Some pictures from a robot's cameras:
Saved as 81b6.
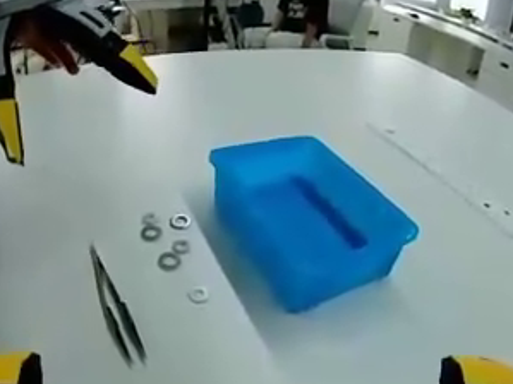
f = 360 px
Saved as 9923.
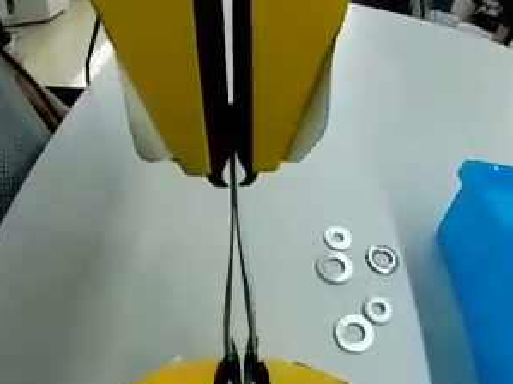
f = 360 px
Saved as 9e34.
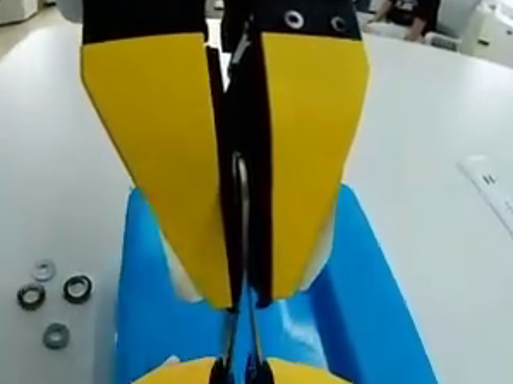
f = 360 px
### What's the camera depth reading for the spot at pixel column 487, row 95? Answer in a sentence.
The scene depth at the spot at pixel column 487, row 95 is 0.545 m.

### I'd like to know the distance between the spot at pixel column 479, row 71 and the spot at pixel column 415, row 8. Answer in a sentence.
The distance separating the spot at pixel column 479, row 71 and the spot at pixel column 415, row 8 is roughly 1.419 m.

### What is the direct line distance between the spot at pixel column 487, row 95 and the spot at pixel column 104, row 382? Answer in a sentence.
The 3D distance between the spot at pixel column 487, row 95 and the spot at pixel column 104, row 382 comes to 0.688 m.

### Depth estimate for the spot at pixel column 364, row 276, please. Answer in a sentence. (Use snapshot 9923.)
Looking through the camera, the spot at pixel column 364, row 276 is about 0.184 m away.

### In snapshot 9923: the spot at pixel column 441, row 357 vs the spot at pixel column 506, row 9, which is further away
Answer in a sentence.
Between the spot at pixel column 441, row 357 and the spot at pixel column 506, row 9, the greater distance from the camera belongs to the spot at pixel column 506, row 9.

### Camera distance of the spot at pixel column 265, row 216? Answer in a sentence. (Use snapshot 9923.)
The scene depth at the spot at pixel column 265, row 216 is 0.207 m.

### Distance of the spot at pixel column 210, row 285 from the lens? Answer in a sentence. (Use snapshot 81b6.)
The spot at pixel column 210, row 285 appears at a camera distance of 0.275 m.

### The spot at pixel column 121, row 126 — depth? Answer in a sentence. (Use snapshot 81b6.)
The scene depth at the spot at pixel column 121, row 126 is 0.478 m.

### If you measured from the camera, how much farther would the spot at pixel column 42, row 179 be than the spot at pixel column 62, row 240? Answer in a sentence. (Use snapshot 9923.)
Compared with the spot at pixel column 62, row 240, the spot at pixel column 42, row 179 is farther from the lens by 0.031 m.

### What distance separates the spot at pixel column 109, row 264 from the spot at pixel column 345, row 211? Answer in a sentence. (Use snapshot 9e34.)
The straight-line distance between the spot at pixel column 109, row 264 and the spot at pixel column 345, row 211 is 0.143 m.

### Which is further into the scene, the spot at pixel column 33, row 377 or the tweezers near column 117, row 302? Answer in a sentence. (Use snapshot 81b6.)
Between the spot at pixel column 33, row 377 and the tweezers near column 117, row 302, the more distant from the lens is the tweezers near column 117, row 302.

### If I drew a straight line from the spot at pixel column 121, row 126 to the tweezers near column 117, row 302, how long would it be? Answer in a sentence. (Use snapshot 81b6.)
The real-world distance between the spot at pixel column 121, row 126 and the tweezers near column 117, row 302 is approximately 0.301 m.

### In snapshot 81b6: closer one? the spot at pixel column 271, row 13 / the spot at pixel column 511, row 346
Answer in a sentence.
Looking at the spot at pixel column 271, row 13 and the spot at pixel column 511, row 346, the camera sits closer to the spot at pixel column 511, row 346.

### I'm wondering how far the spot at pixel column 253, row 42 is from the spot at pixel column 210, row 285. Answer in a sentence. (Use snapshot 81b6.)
From the spot at pixel column 210, row 285 to the spot at pixel column 253, row 42 it is 2.223 m.

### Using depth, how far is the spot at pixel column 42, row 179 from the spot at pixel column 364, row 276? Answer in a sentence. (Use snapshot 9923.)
The vector from the spot at pixel column 42, row 179 to the spot at pixel column 364, row 276 has a length of 0.208 m.

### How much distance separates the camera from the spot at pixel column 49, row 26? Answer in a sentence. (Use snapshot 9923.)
Measured from the camera, the spot at pixel column 49, row 26 is 2.489 m away.

